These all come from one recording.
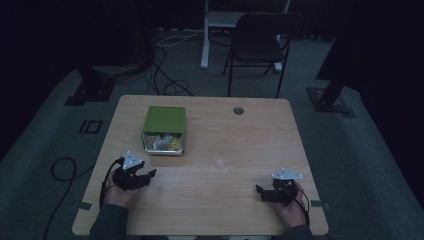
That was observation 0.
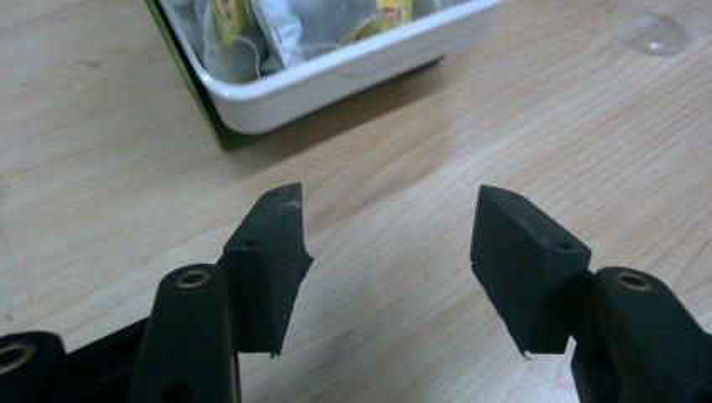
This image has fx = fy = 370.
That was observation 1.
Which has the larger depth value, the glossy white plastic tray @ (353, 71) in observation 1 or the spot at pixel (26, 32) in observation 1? The spot at pixel (26, 32) in observation 1
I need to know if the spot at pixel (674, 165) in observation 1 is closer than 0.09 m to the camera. No
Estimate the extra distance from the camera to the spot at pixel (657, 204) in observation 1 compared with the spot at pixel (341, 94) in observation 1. Around 0.030 m
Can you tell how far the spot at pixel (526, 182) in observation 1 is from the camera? Around 0.181 m
